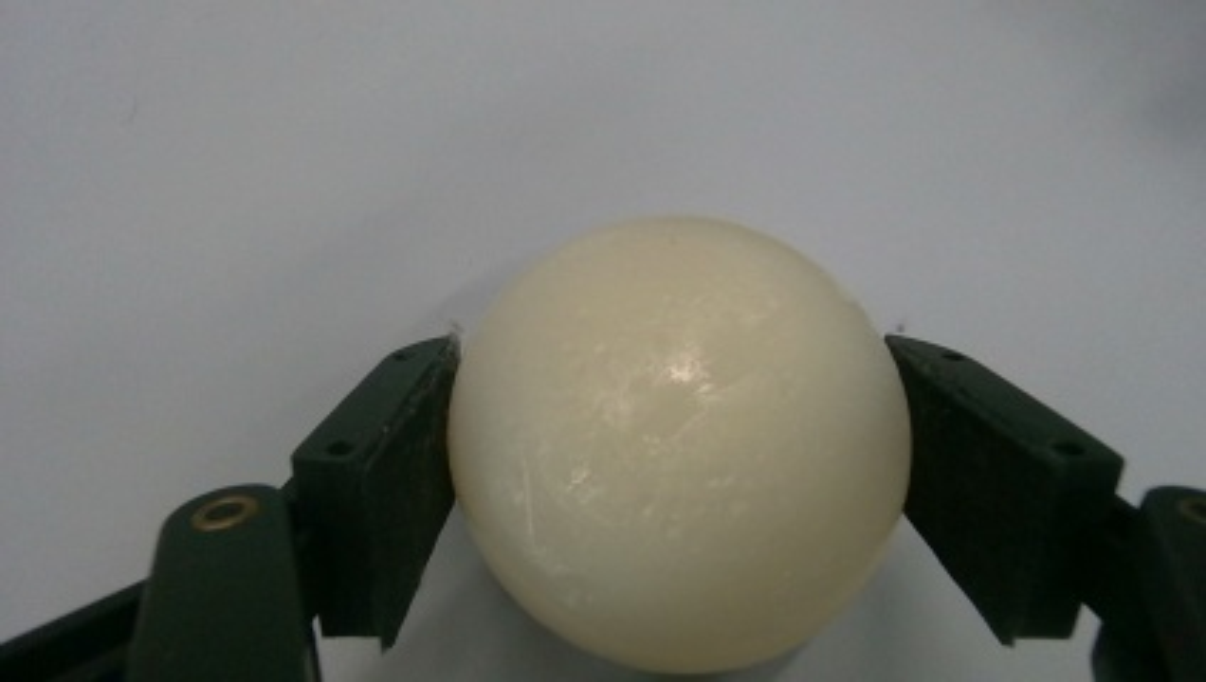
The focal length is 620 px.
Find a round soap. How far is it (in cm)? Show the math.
Position in the image: (681, 427)
Edge pixels: (517, 282), (841, 606)
Apparent size = √((841 - 517)² + (606 - 282)²) = 458 px
Actual size ≈ 5.8 cm
Depth = focal length × actual size / apparent size = 620 × 5.8 / 458 = 7.9 cm
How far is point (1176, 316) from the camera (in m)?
0.129
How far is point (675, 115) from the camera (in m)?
0.150
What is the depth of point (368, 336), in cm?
12.4
